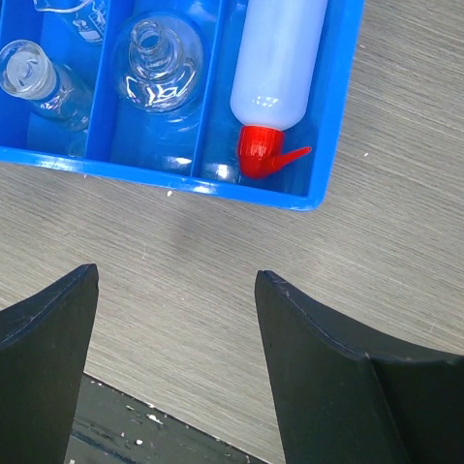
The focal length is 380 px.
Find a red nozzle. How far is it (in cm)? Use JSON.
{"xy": [261, 144], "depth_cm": 28.7}
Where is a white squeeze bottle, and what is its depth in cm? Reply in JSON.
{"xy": [282, 31], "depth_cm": 27.1}
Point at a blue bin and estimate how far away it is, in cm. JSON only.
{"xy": [19, 138], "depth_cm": 34.1}
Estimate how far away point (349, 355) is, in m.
0.067
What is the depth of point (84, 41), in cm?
34.2
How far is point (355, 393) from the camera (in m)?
0.064
